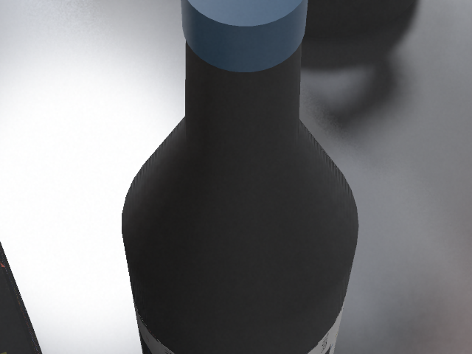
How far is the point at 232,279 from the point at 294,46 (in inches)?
3.39

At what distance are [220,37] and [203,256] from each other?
87 mm

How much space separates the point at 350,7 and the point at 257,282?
31.2 cm

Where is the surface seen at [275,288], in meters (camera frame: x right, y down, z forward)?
(0.012, 0.033, 0.321)

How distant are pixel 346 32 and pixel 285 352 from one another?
303mm

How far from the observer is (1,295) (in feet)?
1.060

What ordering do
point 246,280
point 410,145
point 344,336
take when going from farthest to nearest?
point 410,145 > point 344,336 > point 246,280

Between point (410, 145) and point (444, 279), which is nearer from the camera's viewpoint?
point (444, 279)

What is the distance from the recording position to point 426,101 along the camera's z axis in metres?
0.600

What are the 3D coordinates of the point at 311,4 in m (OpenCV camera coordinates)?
(0.041, -0.095, 0.595)

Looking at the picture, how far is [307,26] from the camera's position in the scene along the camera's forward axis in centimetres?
61.2

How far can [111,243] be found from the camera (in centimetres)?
55.3

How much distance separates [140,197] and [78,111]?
0.272 m

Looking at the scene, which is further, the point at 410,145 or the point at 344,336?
the point at 410,145

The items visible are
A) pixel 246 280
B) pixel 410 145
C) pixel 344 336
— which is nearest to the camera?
pixel 246 280

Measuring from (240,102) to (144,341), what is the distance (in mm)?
146

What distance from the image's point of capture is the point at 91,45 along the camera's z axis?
0.619m

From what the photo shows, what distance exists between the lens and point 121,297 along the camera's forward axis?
537 mm

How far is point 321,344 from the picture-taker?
1.212 feet

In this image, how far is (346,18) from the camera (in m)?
0.605

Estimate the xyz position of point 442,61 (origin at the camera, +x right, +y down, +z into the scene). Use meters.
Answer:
(0.117, -0.065, 0.614)

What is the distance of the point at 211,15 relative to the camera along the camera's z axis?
24.3 cm
